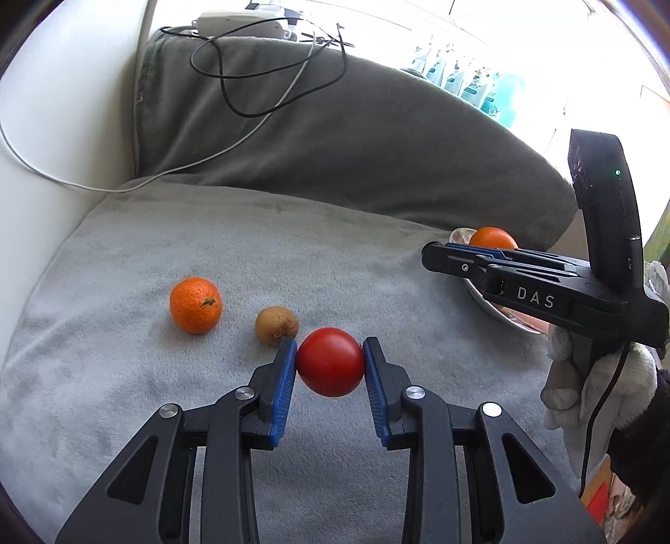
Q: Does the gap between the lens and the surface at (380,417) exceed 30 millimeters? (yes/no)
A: Yes.
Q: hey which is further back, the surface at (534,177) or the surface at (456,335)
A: The surface at (534,177).
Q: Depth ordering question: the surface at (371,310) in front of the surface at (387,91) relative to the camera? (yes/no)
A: Yes.
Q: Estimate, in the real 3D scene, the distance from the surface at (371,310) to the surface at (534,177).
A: 400 millimeters.
